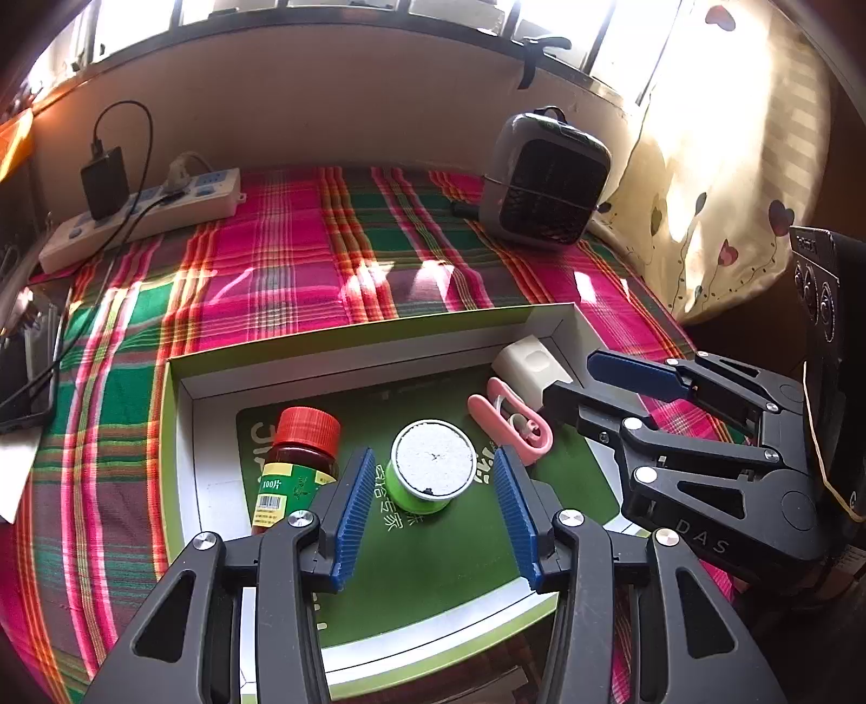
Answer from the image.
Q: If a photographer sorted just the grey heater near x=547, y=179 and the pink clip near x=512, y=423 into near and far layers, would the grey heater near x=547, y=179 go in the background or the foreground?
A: the background
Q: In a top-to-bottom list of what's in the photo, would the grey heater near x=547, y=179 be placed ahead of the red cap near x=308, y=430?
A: yes
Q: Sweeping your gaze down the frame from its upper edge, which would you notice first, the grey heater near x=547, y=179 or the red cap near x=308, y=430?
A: the grey heater
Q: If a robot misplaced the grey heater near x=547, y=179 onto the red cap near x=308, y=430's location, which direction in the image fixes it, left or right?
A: right
